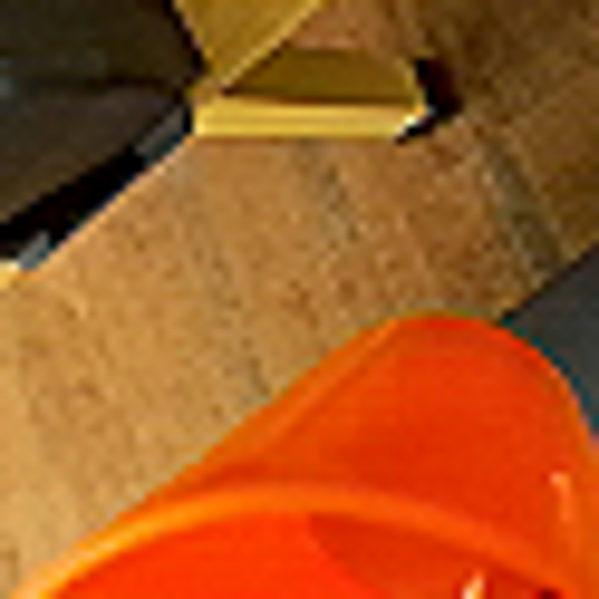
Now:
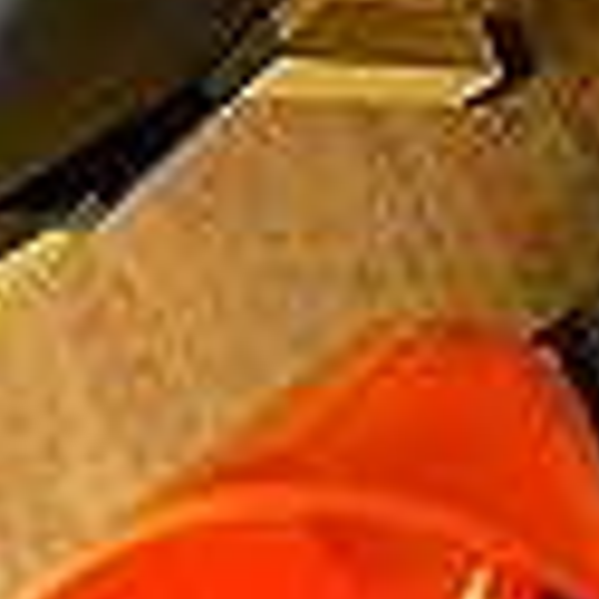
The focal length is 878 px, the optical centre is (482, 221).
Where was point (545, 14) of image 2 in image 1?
[468, 55]
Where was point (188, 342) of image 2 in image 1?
[130, 368]
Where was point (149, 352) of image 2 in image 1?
[91, 378]
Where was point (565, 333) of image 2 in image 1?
hidden
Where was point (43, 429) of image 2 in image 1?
out of view
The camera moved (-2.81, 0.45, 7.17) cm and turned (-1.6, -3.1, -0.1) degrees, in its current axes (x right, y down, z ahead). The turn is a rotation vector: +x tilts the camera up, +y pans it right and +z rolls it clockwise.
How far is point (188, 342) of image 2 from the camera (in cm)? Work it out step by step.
Same point in image 1: (130, 368)
Lens distortion: small
With the camera's turn undone = (130, 368) rotated by (1.6, 3.1, 0.1) degrees = (185, 340)
Parallax in x = 185 - 188 = -3 px, too small to triangulate
Depth ≈ 167.7 cm
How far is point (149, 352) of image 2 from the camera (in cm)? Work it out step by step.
Same point in image 1: (91, 378)
Lens distortion: small
With the camera's turn undone = (91, 378) rotated by (1.6, 3.1, 0.1) degrees = (148, 349)
Parallax in y = 349 - 352 = -3 px, too small to triangulate
Depth ≈ 178.5 cm
